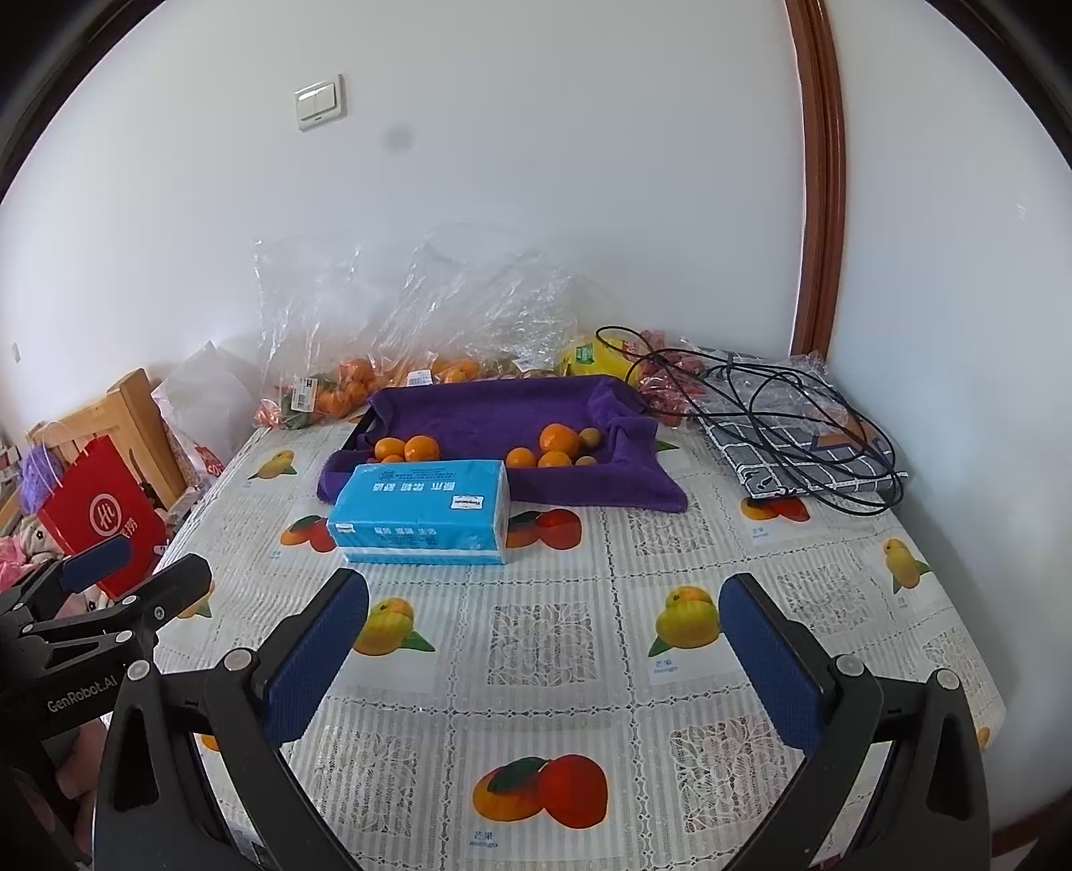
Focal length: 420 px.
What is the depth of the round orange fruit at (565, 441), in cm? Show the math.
Physical size: about 4.5 cm
Edges: (540, 435), (580, 445)
Apparent size = sqrt((580 - 540)^2 + (445 - 435)^2) = 41 px
Depth = focal length * physical size / apparent size = 420 * 4.5 / 41 = 46.1 cm
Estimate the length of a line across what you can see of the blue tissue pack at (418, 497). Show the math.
Physical size: about 9.3 cm
Edges: (418, 462), (418, 563)
Apparent size = 563 - 462 = 101 px
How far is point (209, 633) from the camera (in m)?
0.279
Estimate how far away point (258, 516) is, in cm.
42.0
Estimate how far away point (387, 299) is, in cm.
60.5
